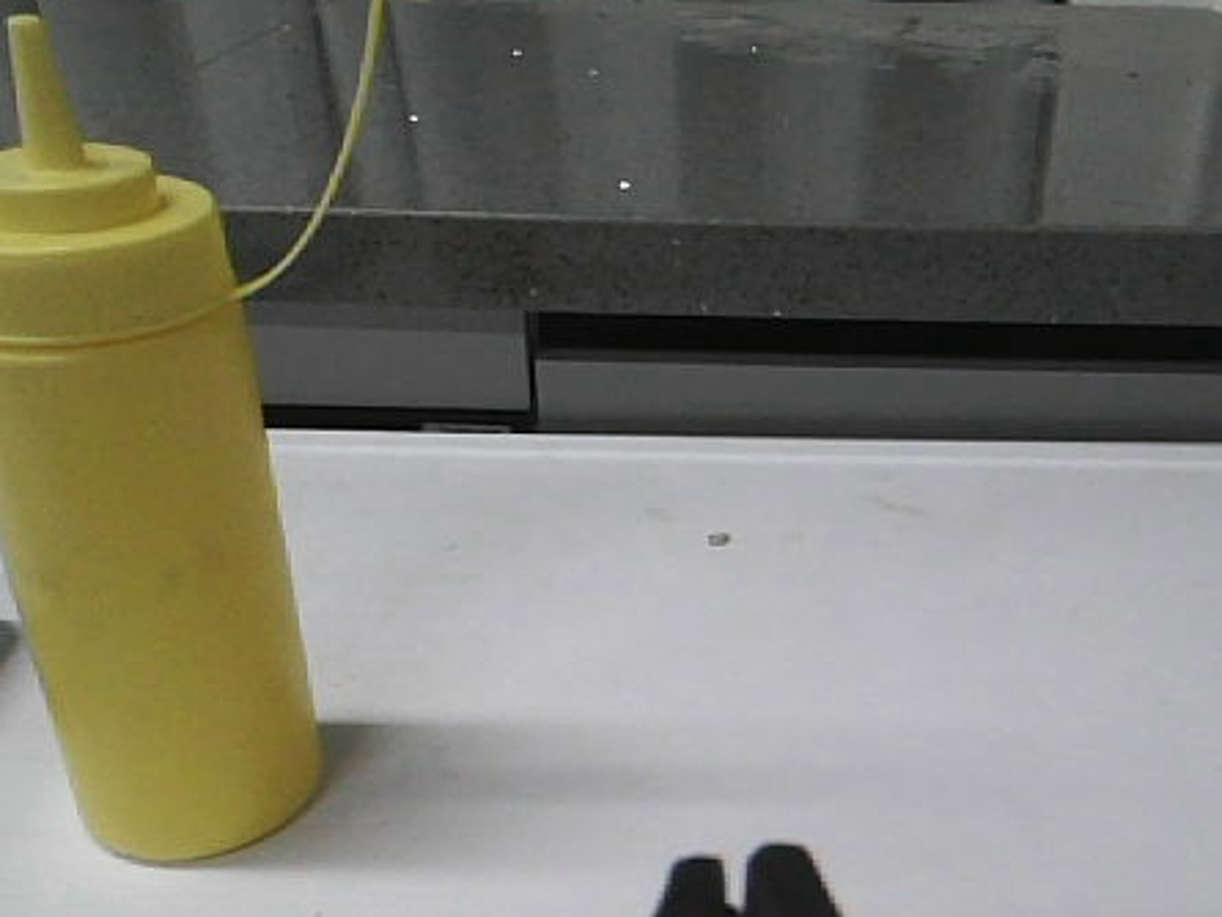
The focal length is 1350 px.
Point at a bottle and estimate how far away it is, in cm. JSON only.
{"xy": [78, 275], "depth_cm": 27.1}
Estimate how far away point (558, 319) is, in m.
0.579
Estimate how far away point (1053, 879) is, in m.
0.351
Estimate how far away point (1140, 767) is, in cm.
39.2
